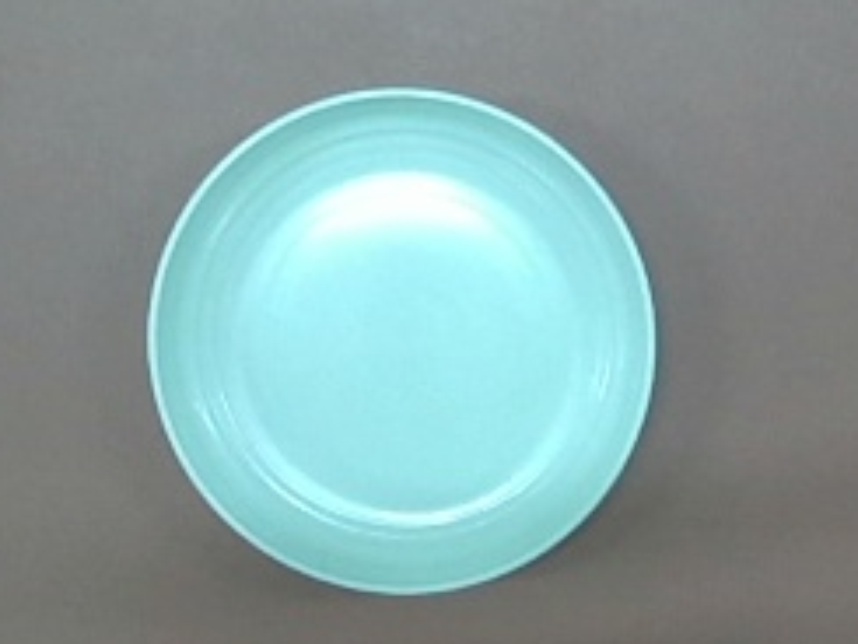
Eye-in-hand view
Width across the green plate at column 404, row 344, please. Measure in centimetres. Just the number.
19.8
